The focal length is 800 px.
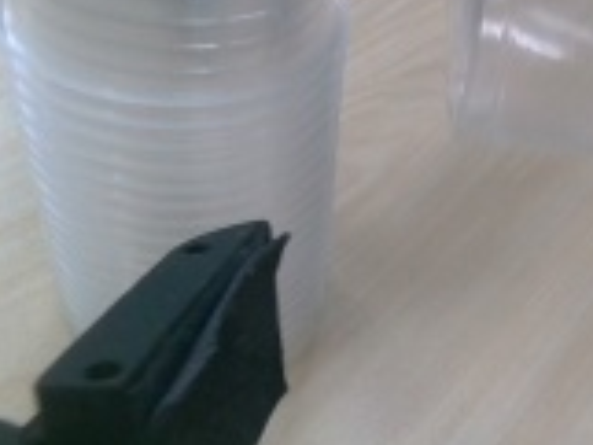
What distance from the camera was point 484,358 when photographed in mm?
228

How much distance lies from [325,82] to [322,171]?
2.5 cm

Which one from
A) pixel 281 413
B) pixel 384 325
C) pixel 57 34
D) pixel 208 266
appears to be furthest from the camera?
pixel 384 325

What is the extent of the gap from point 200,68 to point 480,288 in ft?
0.425

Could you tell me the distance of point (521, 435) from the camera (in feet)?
0.690

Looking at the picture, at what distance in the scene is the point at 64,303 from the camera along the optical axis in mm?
240

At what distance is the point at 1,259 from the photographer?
0.251 m

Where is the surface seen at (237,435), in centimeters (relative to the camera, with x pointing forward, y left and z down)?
(9.1, 0.6, 2.3)

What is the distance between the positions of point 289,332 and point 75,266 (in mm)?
55

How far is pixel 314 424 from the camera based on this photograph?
0.697ft

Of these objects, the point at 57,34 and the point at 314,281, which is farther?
the point at 314,281

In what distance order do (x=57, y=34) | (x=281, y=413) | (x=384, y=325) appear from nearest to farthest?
1. (x=57, y=34)
2. (x=281, y=413)
3. (x=384, y=325)

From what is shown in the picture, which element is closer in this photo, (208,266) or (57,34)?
(208,266)

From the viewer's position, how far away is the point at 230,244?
0.096 m

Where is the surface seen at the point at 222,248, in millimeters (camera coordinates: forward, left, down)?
(95, 8, 3)

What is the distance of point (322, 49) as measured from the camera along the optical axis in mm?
172

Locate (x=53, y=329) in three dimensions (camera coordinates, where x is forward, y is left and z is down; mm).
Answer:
(234, 63, 28)

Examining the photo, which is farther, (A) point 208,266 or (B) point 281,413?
(B) point 281,413

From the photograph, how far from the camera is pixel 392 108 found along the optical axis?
0.314 m

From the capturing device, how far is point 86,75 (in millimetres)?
159

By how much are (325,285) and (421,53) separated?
152 millimetres

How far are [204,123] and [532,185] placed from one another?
161 millimetres

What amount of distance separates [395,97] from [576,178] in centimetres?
7.9
